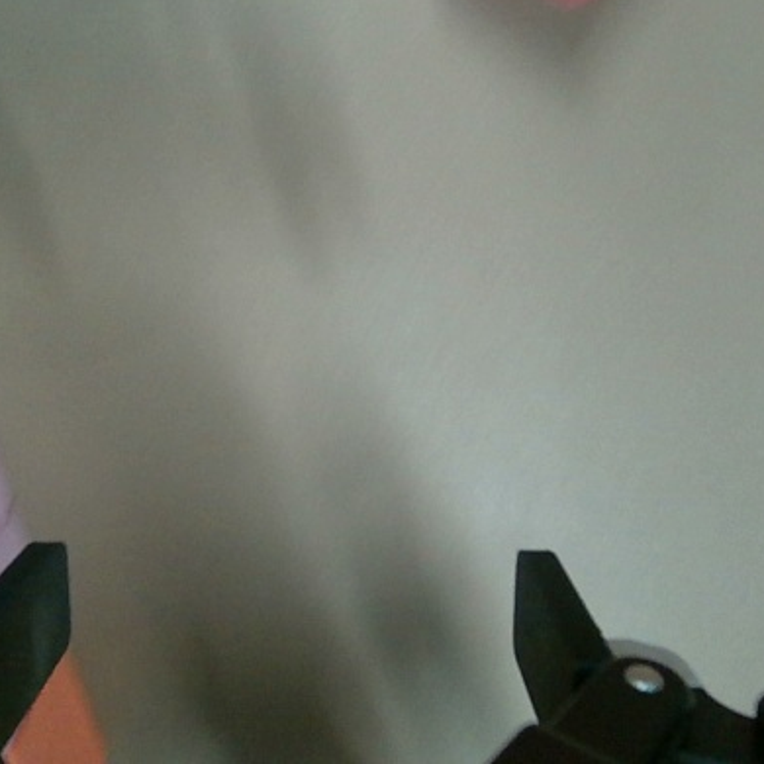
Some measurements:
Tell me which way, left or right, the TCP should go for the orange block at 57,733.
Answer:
left
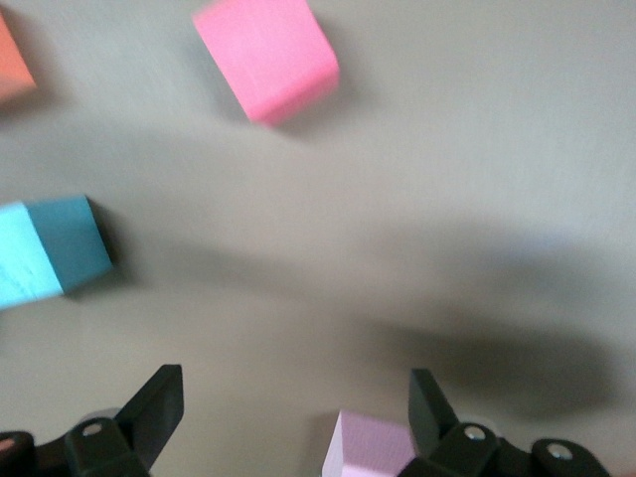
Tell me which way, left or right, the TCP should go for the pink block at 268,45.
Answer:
left
